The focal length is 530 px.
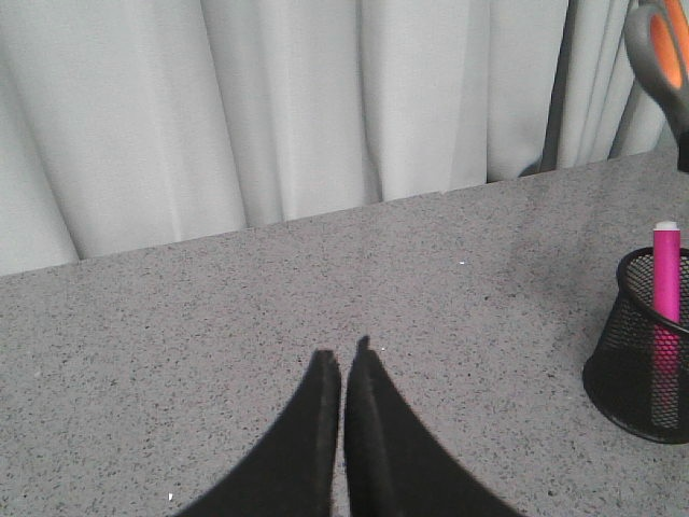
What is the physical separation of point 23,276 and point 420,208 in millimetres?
383

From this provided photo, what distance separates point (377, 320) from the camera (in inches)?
16.97

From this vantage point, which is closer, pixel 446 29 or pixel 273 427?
pixel 273 427

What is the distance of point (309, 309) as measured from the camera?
1.447 feet

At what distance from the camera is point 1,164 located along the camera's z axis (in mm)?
426

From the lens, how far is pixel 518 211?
564 millimetres

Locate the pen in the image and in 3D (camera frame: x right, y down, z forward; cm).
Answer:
(666, 282), at (20.2, 2.9, 33.7)

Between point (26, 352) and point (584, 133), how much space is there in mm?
618

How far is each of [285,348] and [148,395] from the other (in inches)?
3.97

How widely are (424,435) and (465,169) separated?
0.537 m

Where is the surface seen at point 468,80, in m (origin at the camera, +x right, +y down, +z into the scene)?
(0.121, -0.153, 0.521)

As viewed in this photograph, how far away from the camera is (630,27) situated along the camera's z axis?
0.853ft

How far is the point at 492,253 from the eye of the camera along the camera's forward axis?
50.5 centimetres

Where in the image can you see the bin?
[645, 357]

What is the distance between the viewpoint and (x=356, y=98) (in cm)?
52.5

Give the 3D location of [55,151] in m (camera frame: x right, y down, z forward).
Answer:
(-0.254, -0.075, 0.469)

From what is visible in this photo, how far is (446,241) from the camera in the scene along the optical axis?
52.0 centimetres

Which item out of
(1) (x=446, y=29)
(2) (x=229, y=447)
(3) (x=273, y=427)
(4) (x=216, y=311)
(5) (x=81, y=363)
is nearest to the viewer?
(3) (x=273, y=427)

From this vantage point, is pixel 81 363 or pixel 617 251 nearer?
pixel 81 363
